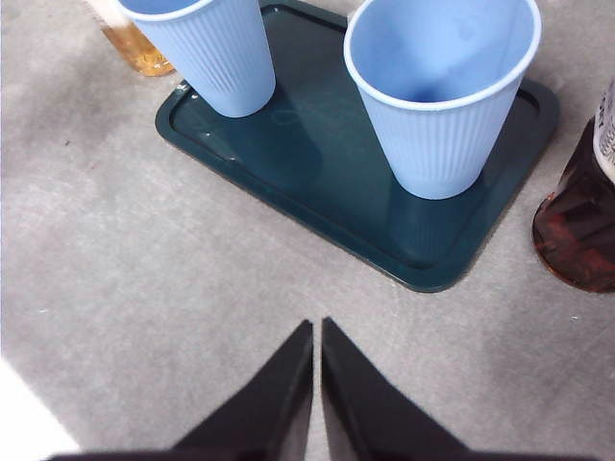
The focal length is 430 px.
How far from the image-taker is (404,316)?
0.26m

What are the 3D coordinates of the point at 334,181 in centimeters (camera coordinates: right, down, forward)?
(1.4, -3.3, 30.0)

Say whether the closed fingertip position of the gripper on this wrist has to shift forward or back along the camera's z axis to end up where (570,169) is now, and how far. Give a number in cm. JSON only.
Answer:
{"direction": "forward", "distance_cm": 7.1}

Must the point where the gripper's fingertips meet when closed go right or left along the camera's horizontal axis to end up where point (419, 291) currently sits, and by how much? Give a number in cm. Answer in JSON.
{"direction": "right", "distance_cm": 6.1}

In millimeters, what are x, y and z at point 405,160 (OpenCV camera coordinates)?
(49, -37, 236)

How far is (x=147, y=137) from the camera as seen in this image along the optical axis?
14.19 inches

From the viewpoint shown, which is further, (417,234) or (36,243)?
(36,243)

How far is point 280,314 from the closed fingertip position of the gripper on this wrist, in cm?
15.6

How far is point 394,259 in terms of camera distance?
10.49 inches

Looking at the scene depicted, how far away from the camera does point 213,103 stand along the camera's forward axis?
329 millimetres

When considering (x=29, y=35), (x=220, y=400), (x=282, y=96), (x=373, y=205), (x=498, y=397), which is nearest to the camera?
(x=498, y=397)

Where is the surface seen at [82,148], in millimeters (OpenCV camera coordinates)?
(-199, -69, 373)

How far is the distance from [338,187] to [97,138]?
0.728 ft

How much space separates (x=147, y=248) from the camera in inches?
12.52

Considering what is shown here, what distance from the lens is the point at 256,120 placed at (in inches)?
13.30

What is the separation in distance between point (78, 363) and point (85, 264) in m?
0.07

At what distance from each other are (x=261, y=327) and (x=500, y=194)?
16.9 centimetres

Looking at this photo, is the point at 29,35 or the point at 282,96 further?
the point at 29,35

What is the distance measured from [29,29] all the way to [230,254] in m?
0.38

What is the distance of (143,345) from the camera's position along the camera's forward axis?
28.8cm

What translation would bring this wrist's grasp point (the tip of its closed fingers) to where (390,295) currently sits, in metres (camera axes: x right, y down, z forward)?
(0.045, 0.011, 0.141)

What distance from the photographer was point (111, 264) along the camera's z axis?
31.9cm

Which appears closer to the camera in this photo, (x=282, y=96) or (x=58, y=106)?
(x=282, y=96)

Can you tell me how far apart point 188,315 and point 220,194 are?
3.57 inches

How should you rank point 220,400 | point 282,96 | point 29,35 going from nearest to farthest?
point 220,400
point 282,96
point 29,35

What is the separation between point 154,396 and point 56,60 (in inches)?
13.74

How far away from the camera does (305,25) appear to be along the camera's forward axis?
36.7cm
